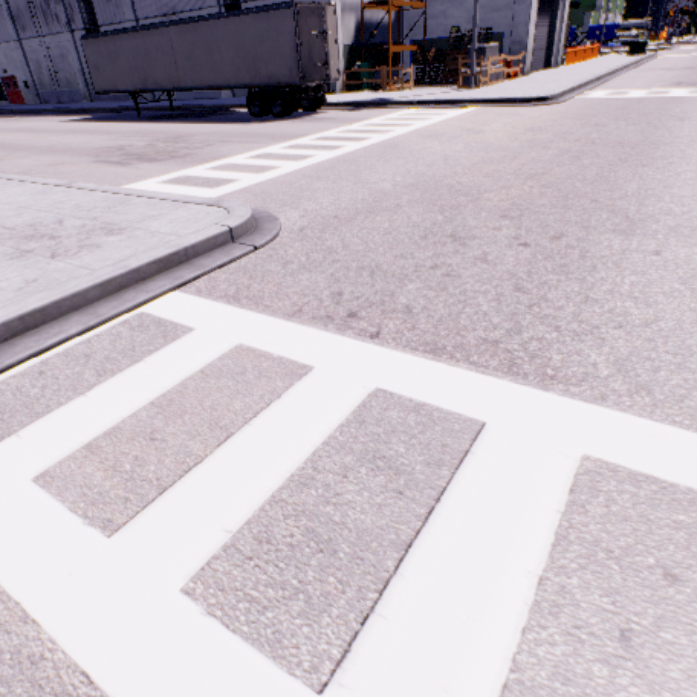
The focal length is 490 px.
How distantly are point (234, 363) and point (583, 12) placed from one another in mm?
99554

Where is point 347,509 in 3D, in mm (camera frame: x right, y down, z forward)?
(-8, 882, 2696)

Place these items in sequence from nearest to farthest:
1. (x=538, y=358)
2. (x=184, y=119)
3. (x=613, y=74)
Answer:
(x=538, y=358) < (x=184, y=119) < (x=613, y=74)

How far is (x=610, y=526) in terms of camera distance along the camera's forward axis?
2526 millimetres

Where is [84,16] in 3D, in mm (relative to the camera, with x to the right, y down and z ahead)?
(-18020, -22688, 32431)

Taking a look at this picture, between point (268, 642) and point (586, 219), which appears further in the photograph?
point (586, 219)

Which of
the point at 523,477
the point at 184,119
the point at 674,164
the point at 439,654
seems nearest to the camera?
the point at 439,654

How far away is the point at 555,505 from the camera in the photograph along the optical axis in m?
2.66

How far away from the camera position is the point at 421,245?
20.3 ft

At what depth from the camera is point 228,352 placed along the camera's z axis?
4.20 meters

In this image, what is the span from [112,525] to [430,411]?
2059 mm

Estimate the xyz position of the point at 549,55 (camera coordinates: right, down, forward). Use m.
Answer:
(13.72, -20.06, 33.54)

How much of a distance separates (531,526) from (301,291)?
3.38m

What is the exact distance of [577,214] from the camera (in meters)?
6.86

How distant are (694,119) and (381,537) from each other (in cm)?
1555

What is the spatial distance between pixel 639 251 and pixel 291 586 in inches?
209

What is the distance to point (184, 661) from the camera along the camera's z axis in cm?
206

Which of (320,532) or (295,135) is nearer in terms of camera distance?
(320,532)

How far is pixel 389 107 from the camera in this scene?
20866 millimetres

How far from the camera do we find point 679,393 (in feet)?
11.2

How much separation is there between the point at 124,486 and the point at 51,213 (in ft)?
21.9

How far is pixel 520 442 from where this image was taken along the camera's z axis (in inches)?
121

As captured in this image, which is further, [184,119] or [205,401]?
[184,119]
